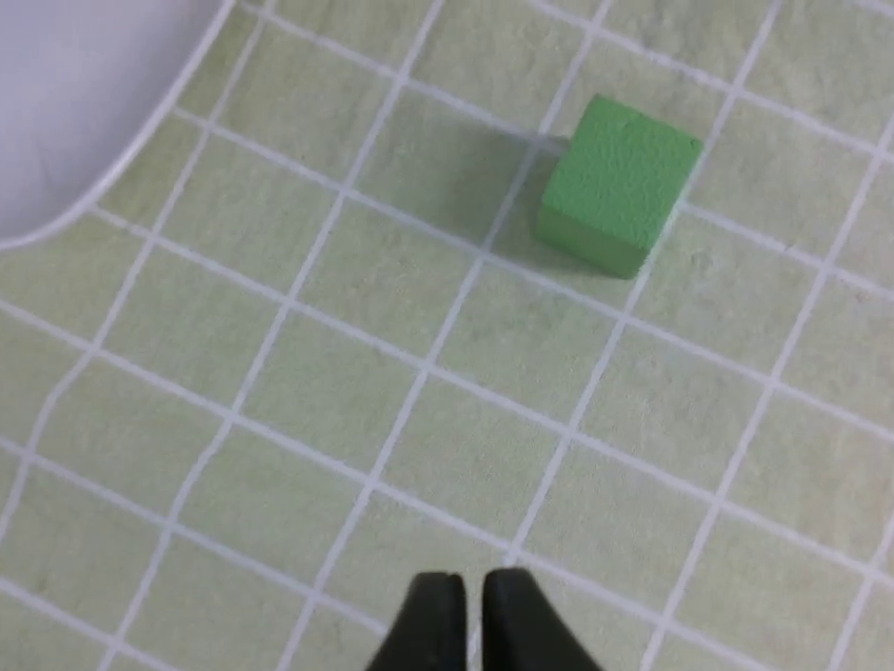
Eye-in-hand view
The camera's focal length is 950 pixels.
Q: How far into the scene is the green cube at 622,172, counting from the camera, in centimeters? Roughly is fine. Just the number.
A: 26
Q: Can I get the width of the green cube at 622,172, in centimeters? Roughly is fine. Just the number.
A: 3
